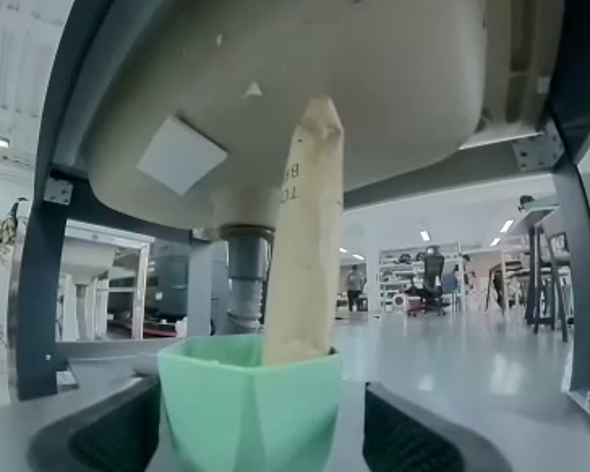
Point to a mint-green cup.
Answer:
[247,399]

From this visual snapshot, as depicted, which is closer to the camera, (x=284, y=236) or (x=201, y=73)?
(x=284, y=236)

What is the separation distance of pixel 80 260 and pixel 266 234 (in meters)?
0.80

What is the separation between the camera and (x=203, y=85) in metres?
0.14

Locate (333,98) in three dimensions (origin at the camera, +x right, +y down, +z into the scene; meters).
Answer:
(0.025, -0.085, 0.144)

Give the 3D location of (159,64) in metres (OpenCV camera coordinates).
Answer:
(-0.083, -0.114, 0.130)

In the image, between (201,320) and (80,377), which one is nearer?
(80,377)

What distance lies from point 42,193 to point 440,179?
21.85 inches

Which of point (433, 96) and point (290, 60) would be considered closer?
point (290, 60)

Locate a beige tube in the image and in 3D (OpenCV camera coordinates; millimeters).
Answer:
(305, 231), at (4, -2, 97)

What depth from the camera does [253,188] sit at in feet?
0.72

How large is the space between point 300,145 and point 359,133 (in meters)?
0.09

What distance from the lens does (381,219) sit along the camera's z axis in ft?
19.71

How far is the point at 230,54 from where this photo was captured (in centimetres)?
12.3

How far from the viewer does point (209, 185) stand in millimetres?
220

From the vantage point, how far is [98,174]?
9.40 inches

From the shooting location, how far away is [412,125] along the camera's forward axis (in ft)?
0.56

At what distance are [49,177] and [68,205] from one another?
60 mm

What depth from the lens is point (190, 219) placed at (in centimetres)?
32.6

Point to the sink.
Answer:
(375,34)
